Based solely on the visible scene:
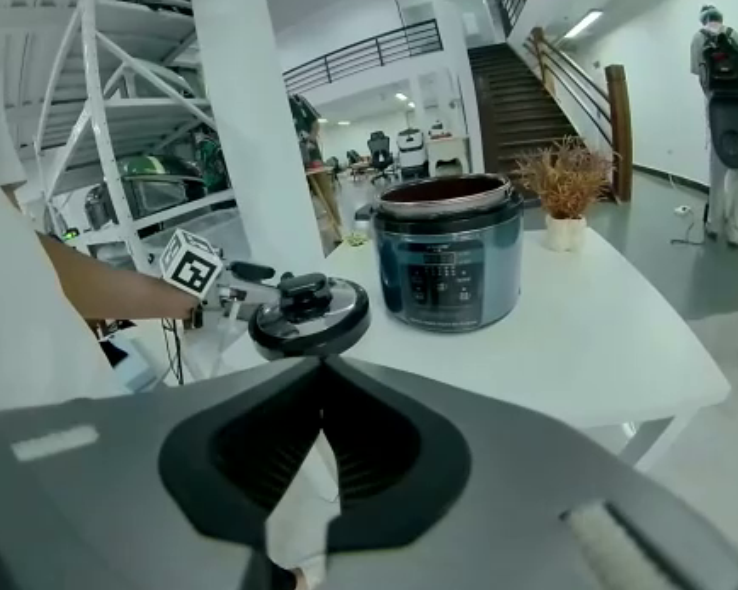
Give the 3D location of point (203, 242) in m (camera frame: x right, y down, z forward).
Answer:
(-0.267, -0.076, 0.356)

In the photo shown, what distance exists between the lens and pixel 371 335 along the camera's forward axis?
18.32 inches

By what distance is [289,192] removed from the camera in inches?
38.15

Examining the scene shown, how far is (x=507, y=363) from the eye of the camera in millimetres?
361

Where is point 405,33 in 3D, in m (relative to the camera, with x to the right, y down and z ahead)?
(1.127, -5.923, 4.086)

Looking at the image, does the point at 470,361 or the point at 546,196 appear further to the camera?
the point at 546,196

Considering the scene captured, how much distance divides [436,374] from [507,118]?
3.987m

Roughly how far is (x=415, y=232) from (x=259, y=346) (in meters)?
0.297

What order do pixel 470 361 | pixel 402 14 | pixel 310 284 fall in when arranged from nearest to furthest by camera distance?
pixel 470 361, pixel 310 284, pixel 402 14

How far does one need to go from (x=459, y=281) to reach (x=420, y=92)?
6.562 m

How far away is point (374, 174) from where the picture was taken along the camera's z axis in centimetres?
551.9

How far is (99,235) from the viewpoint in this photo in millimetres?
701

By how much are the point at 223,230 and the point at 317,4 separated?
6879mm

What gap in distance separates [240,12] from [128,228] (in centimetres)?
94.2

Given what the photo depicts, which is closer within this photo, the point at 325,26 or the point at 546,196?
the point at 546,196

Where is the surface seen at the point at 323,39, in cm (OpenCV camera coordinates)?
(-88.8, -607.8, 422.8)

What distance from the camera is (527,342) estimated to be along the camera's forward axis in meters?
0.380

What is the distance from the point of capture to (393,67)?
4591mm

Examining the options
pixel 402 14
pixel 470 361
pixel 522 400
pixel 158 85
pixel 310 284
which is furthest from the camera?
pixel 402 14

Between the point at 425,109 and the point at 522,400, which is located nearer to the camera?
the point at 522,400

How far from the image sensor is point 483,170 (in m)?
2.225

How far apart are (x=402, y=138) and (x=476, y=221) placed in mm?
5608

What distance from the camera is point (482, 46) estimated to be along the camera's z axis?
387.3cm
